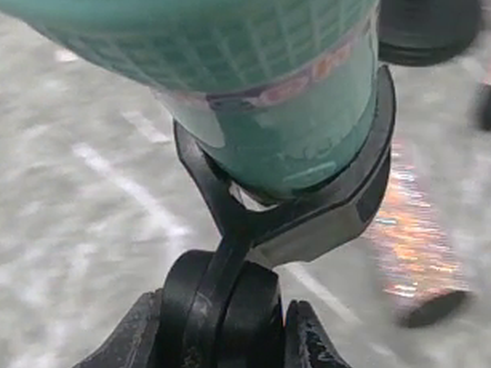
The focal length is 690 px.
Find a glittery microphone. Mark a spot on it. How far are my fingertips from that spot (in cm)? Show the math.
Where the fingertips would meet: at (233, 312), depth ≈ 14.9 cm
Glittery microphone: at (426, 287), depth ≈ 33.2 cm
Ahead = object depth − fingertip depth = 33.2 − 14.9 = 18.3 cm
Right of the fingertips ≈ 8.5 cm
Down from the fingertips ≈ 0.9 cm
Total distance = √(ahead² + right² + down²) = √(18.3² + 8.5² + 0.9²) = 20.2 cm
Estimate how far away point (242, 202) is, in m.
0.126
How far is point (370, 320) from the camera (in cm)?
36.1
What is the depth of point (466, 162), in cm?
42.2
